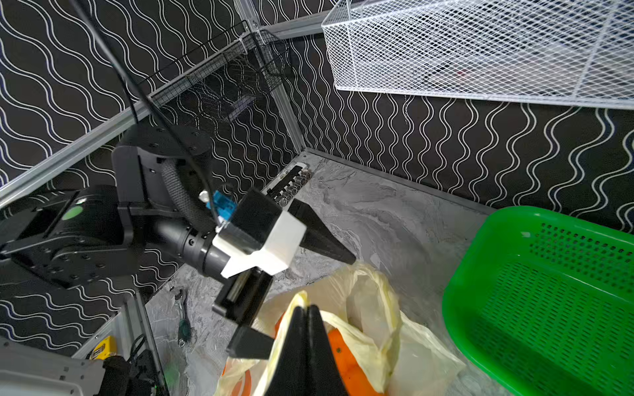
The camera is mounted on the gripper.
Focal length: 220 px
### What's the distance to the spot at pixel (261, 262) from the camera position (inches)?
5.5 inches.

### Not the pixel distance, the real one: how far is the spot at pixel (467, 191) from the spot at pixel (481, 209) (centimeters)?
I'd say 5.3 centimeters.

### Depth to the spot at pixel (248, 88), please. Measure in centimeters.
Depth: 72.8 centimeters.

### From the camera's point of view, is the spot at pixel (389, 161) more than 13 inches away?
yes

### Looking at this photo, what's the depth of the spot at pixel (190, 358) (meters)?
Its depth is about 0.501 meters.

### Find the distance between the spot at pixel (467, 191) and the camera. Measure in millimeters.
Somewhere near 548 millimeters.

